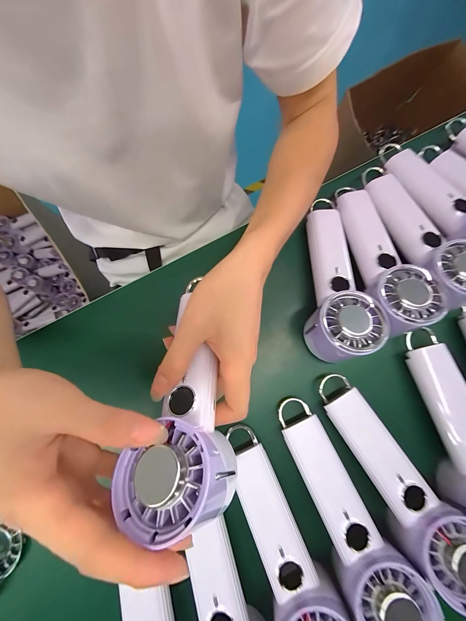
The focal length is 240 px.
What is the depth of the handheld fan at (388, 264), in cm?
27.9
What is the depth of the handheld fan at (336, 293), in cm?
25.7
